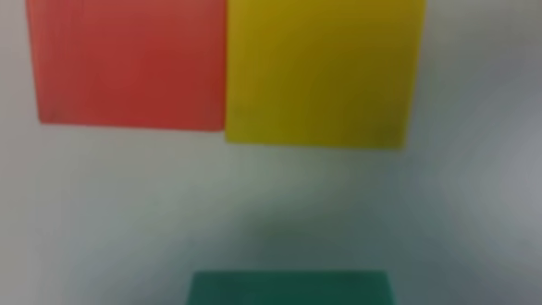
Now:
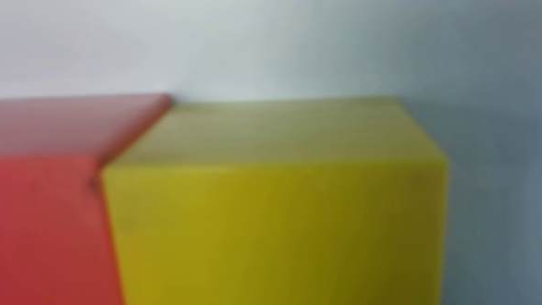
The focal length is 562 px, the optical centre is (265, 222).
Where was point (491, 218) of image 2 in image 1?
[458, 76]
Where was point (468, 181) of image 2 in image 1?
[451, 44]
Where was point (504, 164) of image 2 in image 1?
[476, 38]
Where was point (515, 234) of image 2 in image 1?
[470, 92]
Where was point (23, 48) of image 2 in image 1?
out of view
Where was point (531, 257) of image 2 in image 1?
[475, 111]
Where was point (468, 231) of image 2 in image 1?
[441, 82]
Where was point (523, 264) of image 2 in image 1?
[468, 116]
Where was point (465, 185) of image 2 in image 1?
[449, 47]
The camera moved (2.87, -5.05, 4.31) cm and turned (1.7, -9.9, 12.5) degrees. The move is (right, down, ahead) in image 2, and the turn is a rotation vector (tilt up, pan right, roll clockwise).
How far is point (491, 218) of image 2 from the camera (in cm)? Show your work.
In image 1: (458, 76)
Lens distortion: small
With the camera's turn undone = (458, 76) rotated by (-1.7, 9.9, -12.5) degrees = (533, 32)
Shift in y = 32 - 218 = -186 px
Pixels from centre = 32 - 222 = -190 px
Depth = (focal length * move down - pixels from centre * move ahead) / shift = (562 * (-5.05) - (-190) * 4.31) / (-186) = (-2838.1 - (-818.9)) / (-186) = -2019.2 / (-186) = 10.9 cm
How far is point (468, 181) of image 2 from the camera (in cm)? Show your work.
In image 1: (451, 44)
Lens distortion: small
With the camera's turn undone = (451, 44) rotated by (-1.7, 9.9, -12.5) degrees = (518, 1)
Shift in y = 1 - 181 = -180 px
Pixels from centre = 1 - 222 = -221 px
Depth = (focal length * move down - pixels from centre * move ahead) / shift = (562 * (-5.05) - (-221) * 4.31) / (-180) = (-2838.1 - (-952.51)) / (-180) = -1885.59 / (-180) = 10.5 cm
